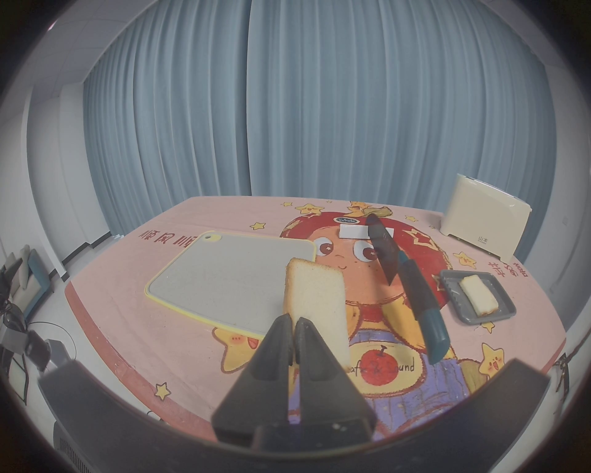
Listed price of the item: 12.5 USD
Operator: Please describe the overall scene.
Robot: A robotic gripper is positioned over a table covered with a cartoon-patterned cloth, with a slice of bread at its jaws. A cutting board, a knife, a toaster and a small dish holding another piece of bread are arranged on the table. A long curtain hangs behind the table.
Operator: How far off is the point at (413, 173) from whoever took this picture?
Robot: 0.812 meters
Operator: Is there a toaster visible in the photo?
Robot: Yes, there is.
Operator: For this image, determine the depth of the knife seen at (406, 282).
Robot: 0.144 meters
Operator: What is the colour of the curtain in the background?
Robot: The curtain is greyish blue.
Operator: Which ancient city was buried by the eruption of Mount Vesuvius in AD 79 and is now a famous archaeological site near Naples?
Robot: The city was Pompeii.
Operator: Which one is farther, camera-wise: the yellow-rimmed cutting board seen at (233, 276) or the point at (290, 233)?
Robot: the point at (290, 233)
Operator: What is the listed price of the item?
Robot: 12.5 USD
